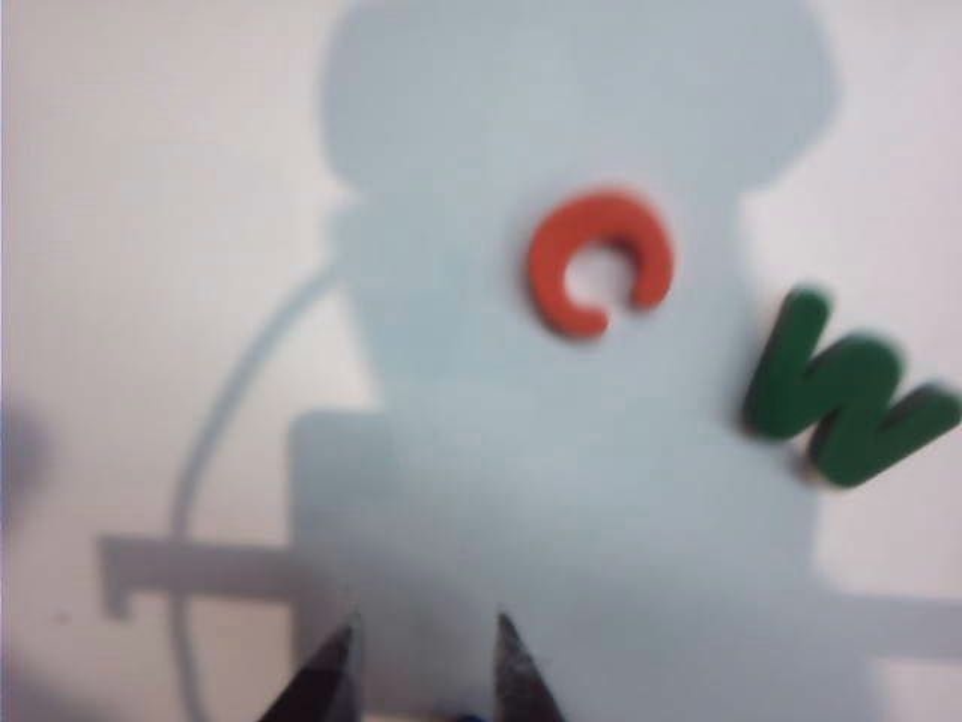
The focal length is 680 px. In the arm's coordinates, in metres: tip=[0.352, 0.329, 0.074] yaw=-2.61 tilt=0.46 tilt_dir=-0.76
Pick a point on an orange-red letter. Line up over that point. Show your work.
Orange-red letter: pixel (598, 260)
Where the gripper would land: (468, 538)
Offset right in the picture ≈ 0.022 m
Offset up in the picture ≈ 0.052 m
Picture right, in the arm's axes = (cos(yaw), sin(yaw)) = (cos(-2.61), sin(-2.61)) = (-0.862, -0.507)
Picture up, in the arm's axes = (-sin(yaw), cos(yaw)) = (0.507, -0.862)
Move = offset right · picture right + offset up · picture up = 0.022 · (-0.862, -0.507) + 0.052 · (0.507, -0.862) = (0.007, -0.056) m
Target = tip + move = (0.352, 0.329) + (0.007, -0.056) = (0.359, 0.273) m
Distance to move = √(0.007² + (-0.056)²) = 0.056 m
Lined up before moving (within 0.02 m)? 0.056 ≥ 0.02, so no
